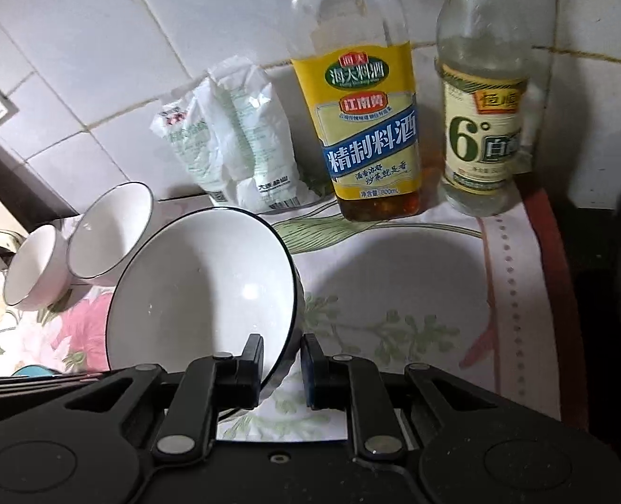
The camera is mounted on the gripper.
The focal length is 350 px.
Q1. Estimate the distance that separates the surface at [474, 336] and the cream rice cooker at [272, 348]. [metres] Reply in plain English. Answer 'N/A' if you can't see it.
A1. N/A

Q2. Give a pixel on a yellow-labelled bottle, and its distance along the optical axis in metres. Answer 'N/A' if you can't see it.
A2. [371, 127], 0.222 m

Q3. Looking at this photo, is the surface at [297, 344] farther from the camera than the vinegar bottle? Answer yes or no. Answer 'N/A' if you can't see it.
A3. no

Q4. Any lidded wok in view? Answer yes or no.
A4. no

